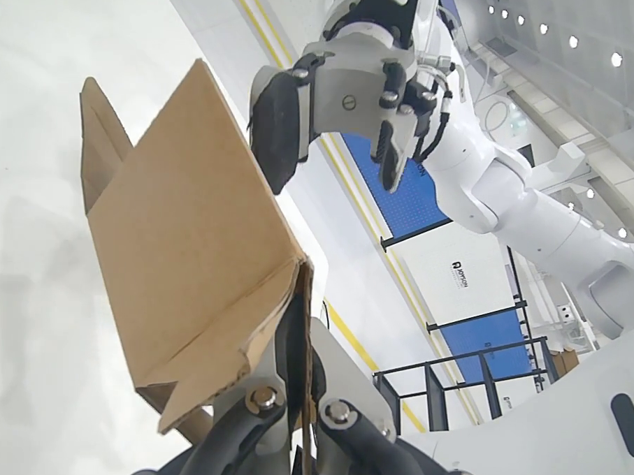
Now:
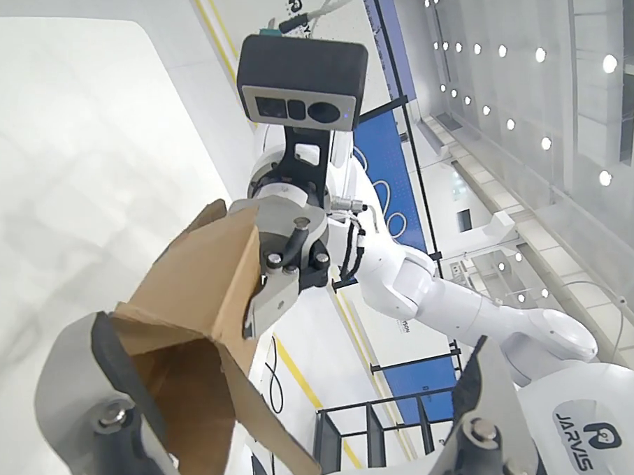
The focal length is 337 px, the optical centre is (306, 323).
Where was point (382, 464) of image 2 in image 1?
[444, 428]
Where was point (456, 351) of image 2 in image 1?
[521, 303]
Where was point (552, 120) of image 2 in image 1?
[621, 33]
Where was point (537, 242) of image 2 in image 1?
[611, 174]
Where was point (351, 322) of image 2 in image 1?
[404, 281]
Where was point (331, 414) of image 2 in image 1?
[388, 376]
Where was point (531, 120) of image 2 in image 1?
[597, 35]
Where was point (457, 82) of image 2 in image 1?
[507, 0]
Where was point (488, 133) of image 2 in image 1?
[547, 54]
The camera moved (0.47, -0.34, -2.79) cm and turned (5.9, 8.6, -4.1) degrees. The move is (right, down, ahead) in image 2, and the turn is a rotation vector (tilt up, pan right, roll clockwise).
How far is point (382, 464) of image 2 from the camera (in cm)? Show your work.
In image 1: (444, 428)
Lens distortion: small
Corrected for the turn = (444, 428) rotated by (-5.9, -8.6, 4.1) degrees = (383, 469)
Disparity in y = 469 - 464 = 5 px, too small to triangulate
Depth ≈ 211.0 cm
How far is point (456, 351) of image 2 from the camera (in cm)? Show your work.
In image 1: (521, 303)
Lens distortion: small
Corrected for the turn = (521, 303) rotated by (-5.9, -8.6, 4.1) degrees = (455, 351)
Disparity in x = 455 - 456 = -1 px, too small to triangulate
Depth ≈ 385.7 cm
